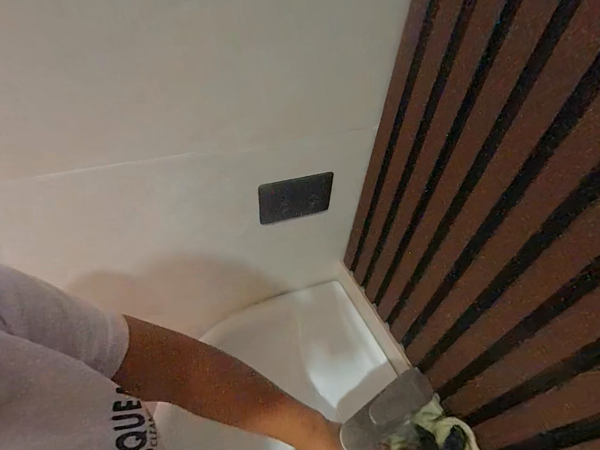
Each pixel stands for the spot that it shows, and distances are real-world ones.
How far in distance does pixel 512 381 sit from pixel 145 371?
0.391 metres

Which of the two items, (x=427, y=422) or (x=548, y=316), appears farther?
(x=427, y=422)

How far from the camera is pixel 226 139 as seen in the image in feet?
1.021

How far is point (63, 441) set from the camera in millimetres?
175

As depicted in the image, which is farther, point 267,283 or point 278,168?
point 267,283

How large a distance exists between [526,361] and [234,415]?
32.6 cm

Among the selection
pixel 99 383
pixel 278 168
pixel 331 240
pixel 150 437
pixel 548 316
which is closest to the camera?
pixel 99 383

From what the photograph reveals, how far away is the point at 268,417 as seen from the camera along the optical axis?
1.167 feet

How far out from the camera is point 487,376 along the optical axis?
0.333m

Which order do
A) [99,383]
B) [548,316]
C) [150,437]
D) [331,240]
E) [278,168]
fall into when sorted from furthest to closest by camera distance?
[331,240] > [278,168] > [548,316] > [150,437] > [99,383]

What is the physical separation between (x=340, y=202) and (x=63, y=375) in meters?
0.405

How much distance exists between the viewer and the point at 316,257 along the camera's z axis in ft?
1.832

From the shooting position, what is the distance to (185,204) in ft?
1.245

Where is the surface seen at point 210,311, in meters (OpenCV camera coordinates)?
(-0.167, 0.160, 0.537)

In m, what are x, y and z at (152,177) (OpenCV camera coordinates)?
(-0.170, -0.055, 0.333)

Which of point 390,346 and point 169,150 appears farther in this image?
point 390,346

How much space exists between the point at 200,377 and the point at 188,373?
15 mm

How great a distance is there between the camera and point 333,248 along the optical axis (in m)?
0.559

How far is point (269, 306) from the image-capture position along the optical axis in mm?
584

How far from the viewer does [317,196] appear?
0.439 m

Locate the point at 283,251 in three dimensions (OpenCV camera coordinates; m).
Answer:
(-0.029, 0.047, 0.521)

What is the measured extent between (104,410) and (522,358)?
14.97 inches

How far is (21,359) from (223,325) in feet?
1.286
